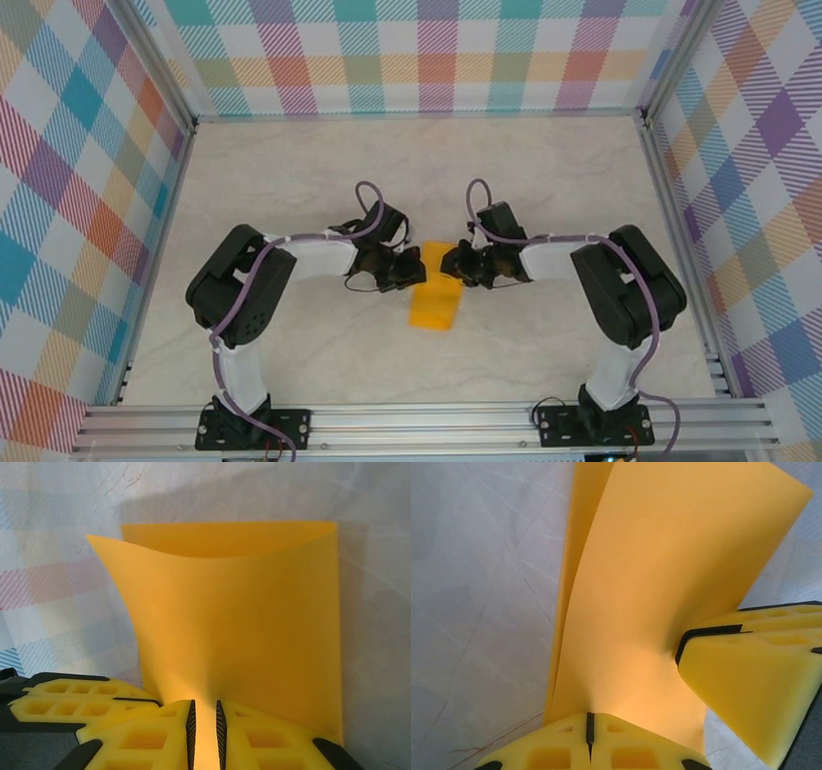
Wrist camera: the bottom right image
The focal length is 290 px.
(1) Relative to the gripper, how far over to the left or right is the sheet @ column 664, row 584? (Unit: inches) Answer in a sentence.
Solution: Relative to the jaws, the side-to-side position of the sheet @ column 664, row 584 is 1.0 in to the right.
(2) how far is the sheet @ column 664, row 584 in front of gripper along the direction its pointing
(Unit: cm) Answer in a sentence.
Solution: For the fingertips to be even with the sheet @ column 664, row 584, the arm must advance 2.4 cm.
